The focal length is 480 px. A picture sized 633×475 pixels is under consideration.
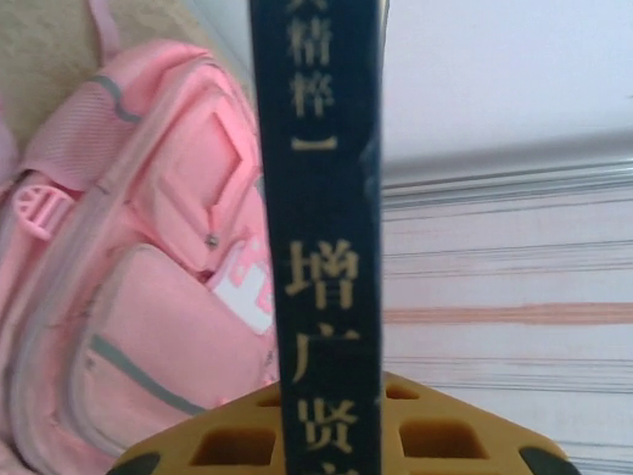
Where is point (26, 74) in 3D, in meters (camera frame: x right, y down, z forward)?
(-0.213, -0.119, 0.349)

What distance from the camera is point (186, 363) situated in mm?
392

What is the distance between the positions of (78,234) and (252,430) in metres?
0.295

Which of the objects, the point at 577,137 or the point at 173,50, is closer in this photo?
the point at 173,50

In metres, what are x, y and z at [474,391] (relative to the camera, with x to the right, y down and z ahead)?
(0.257, 0.250, 0.774)

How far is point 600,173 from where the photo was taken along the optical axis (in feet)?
2.655

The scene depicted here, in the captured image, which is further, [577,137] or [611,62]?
[577,137]

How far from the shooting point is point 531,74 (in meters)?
0.679

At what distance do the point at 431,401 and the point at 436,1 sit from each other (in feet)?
2.016

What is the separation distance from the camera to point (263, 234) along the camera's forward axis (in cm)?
51.7

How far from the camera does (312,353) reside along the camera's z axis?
5.0cm

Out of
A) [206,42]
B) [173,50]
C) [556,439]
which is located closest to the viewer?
[173,50]

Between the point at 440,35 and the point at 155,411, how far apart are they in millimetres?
565

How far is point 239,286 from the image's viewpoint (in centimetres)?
48.3

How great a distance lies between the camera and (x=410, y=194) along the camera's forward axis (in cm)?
94.5

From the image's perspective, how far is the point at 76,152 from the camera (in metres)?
0.332

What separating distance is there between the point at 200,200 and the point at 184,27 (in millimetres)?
220

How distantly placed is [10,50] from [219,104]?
0.535ft

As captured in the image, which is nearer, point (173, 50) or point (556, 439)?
point (173, 50)

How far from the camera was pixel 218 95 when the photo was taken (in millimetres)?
434

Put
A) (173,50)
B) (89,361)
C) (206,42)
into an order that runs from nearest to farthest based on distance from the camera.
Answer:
1. (89,361)
2. (173,50)
3. (206,42)

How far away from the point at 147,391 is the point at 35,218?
0.470 ft

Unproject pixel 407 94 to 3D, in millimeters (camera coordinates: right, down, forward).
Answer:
(146, -230, 758)
